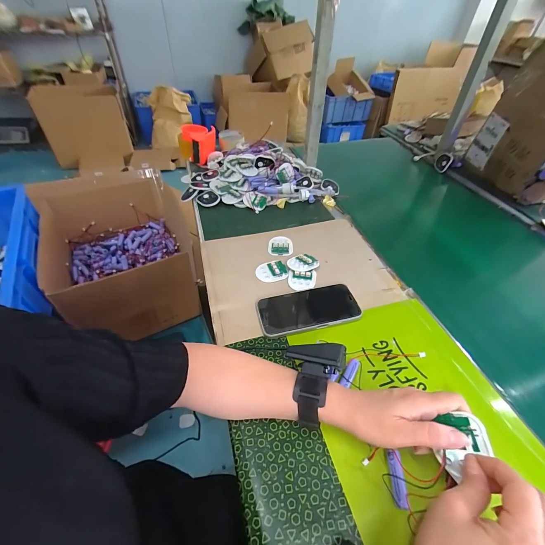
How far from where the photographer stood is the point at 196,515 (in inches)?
15.51

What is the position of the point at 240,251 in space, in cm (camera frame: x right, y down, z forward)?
(-6.6, -4.3, 55.7)

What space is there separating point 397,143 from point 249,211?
0.694 meters

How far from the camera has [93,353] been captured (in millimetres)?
251

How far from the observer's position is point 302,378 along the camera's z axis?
0.306 metres

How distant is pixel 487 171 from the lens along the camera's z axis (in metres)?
0.781

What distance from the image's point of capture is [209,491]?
0.449 metres

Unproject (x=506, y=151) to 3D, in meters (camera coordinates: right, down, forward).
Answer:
(0.604, -0.312, 0.707)

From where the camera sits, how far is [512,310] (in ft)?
2.592

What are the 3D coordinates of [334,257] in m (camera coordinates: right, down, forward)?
(0.124, -0.031, 0.549)

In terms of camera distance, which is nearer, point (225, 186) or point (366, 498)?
point (366, 498)

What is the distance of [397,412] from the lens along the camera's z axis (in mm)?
259

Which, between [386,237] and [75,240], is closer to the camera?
[75,240]

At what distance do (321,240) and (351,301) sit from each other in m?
0.177

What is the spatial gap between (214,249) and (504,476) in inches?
19.82

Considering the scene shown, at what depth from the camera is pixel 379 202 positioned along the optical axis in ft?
3.647

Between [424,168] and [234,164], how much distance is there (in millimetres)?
629

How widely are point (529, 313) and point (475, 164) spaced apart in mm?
446

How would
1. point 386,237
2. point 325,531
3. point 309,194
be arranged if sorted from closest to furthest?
point 325,531 → point 309,194 → point 386,237

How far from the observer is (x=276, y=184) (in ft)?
2.321

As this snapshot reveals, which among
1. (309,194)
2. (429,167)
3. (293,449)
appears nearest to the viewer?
(293,449)

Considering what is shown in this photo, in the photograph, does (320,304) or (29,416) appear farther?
(320,304)

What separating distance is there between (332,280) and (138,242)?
62.1cm
